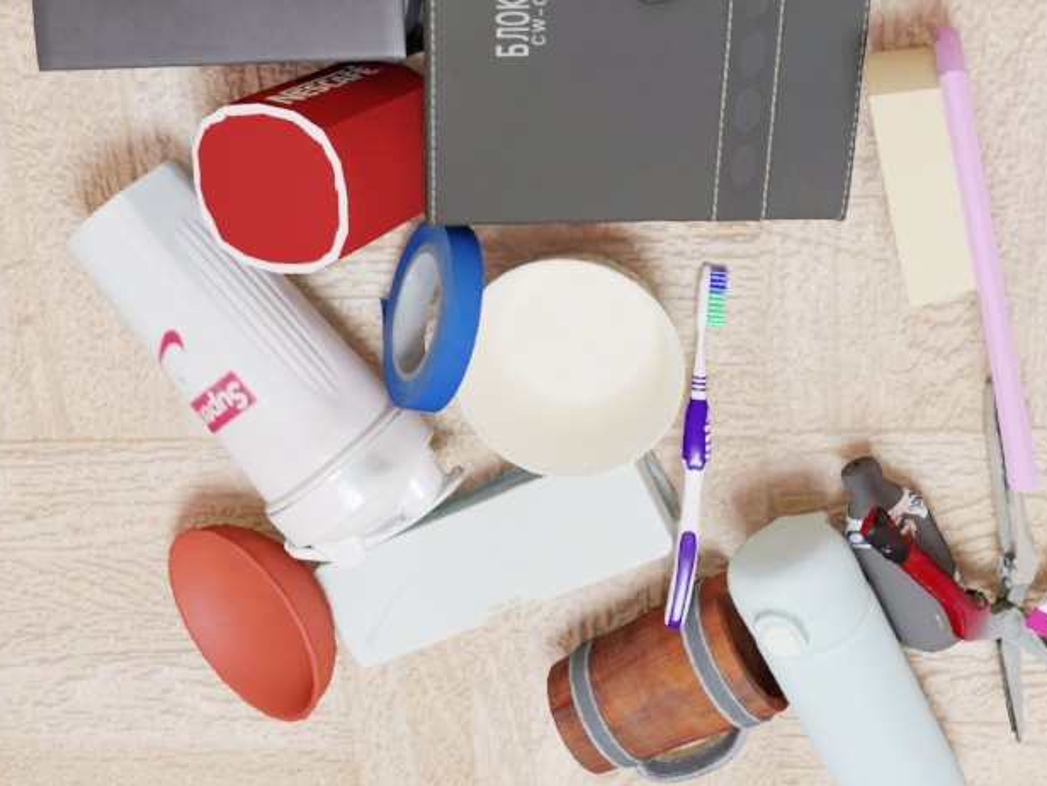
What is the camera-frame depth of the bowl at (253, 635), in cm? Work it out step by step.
Edge pixels: (204, 526), (306, 718)
Real size parallel to the image plane ≈ 12.0 cm
Size in the image = √((306 − 204)² + (718 − 526)²) = 217 px
Focal length ≈ 1560 px
Distance = focal length × real size / size in the image = 1560 × 12.0 / 217 = 86.3 cm
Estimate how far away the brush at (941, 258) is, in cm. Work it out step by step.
Edge pixels: (918, 46), (1009, 485)
Real size parallel to the image plane ≈ 21.2 cm
Size in the image = √((1009 − 918)² + (485 − 46)²) = 448 px
Distance = focal length × real size / size in the image = 1560 × 21.2 / 448 = 73.8 cm
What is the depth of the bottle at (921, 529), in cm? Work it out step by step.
Edge pixels: (854, 459), (950, 646)
Real size parallel to the image plane ≈ 11.0 cm
Size in the image = √((950 − 854)² + (646 − 459)²) = 210 px
Distance = focal length × real size / size in the image = 1560 × 11.0 / 210 = 81.7 cm
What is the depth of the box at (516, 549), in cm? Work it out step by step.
Edge pixels: (330, 611), (669, 481)
Real size parallel to the image plane ≈ 19.6 cm
Size in the image = √((669 − 330)² + (611 − 481)²) = 363 px
Distance = focal length × real size / size in the image = 1560 × 19.6 / 363 = 84.2 cm
